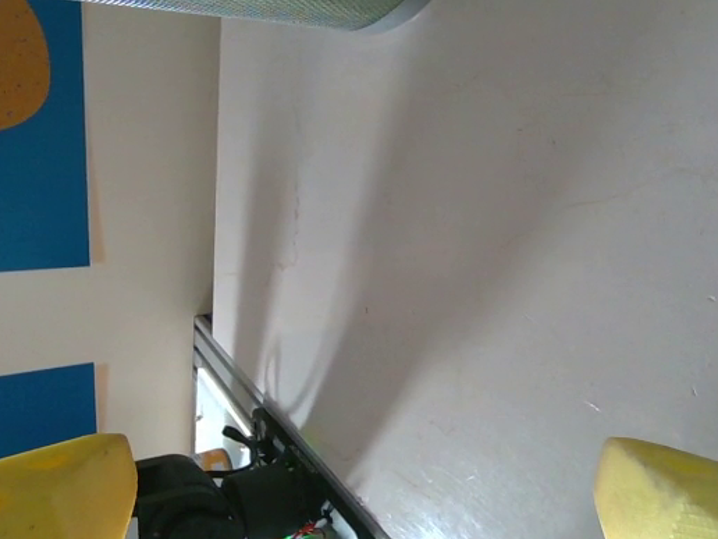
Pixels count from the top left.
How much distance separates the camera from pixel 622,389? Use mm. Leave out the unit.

227

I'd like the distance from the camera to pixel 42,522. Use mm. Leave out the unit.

69

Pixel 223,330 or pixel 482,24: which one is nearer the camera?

pixel 482,24

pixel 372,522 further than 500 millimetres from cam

No.

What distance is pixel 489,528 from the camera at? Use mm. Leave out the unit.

298

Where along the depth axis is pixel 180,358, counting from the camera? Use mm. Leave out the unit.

730

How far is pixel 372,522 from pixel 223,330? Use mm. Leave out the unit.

317

